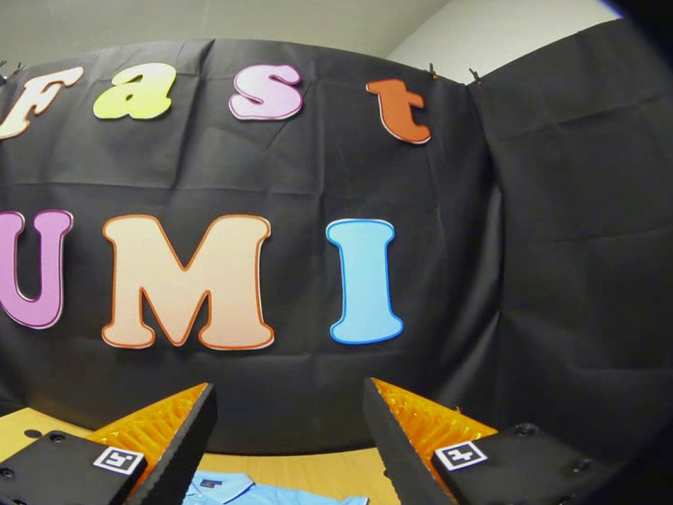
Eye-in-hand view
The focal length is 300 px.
Checking: how far is point column 287, row 202 from my camera right now, in cm? Round it. Format: JSON

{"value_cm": 65}

Does point column 387, row 350 or point column 386, row 42 sit farther from the camera? Format: JSON

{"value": "point column 386, row 42"}

What is the direct line distance between point column 362, row 137 and point column 305, row 103, in cm? Round it. Format: JSON

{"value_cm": 20}

Who's farther from the camera here, point column 362, row 137 or point column 296, row 281? Format: JSON

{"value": "point column 362, row 137"}

